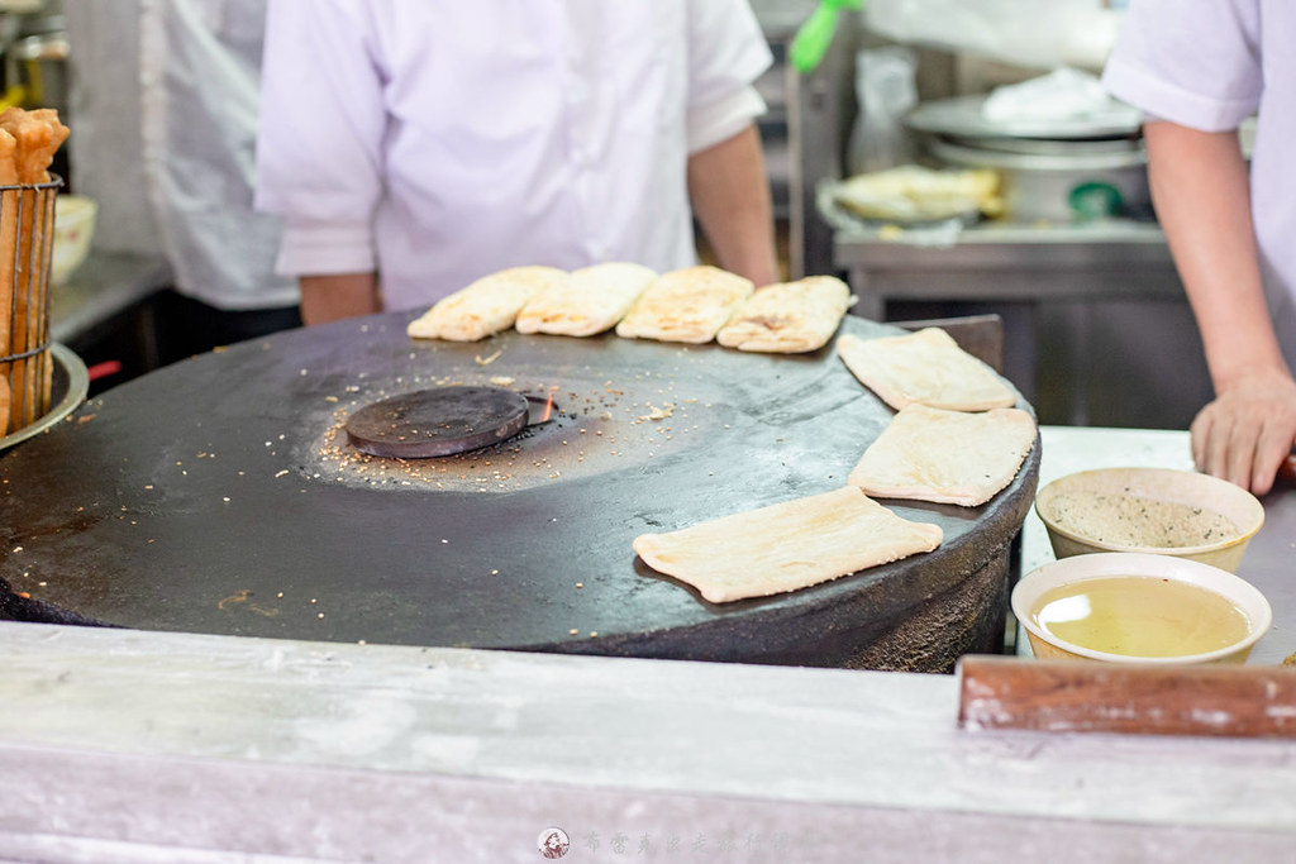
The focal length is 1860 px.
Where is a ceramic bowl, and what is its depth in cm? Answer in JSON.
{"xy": [1137, 568], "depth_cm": 109.0}
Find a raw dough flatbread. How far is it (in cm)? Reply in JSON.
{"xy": [787, 545], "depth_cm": 107.4}
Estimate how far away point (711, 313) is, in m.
1.401
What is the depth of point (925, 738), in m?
0.907
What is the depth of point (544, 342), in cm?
140.2
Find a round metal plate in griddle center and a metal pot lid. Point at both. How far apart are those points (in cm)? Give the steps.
Round metal plate in griddle center: at (437, 421), depth ≈ 123.7 cm
Metal pot lid: at (985, 127), depth ≈ 217.5 cm
Difference in the image plane ≈ 63.8 cm
Depth difference = 217.5 - 123.7 = 93.8 cm
Total distance = sqrt(difference in the image plane^2 + depth difference^2) = sqrt(63.8^2 + 93.8^2) = 113.4 cm
